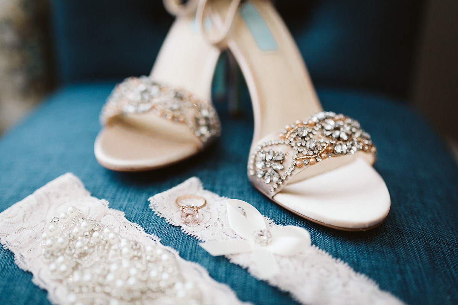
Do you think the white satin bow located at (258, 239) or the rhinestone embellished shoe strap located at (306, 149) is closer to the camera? the white satin bow
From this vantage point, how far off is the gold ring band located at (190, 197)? 10.0 inches
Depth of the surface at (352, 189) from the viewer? 9.7 inches
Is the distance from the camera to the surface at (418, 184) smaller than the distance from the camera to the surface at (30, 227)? nope
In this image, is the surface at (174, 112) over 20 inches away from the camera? nope
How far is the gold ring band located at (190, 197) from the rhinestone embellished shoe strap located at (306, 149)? 3.2 inches
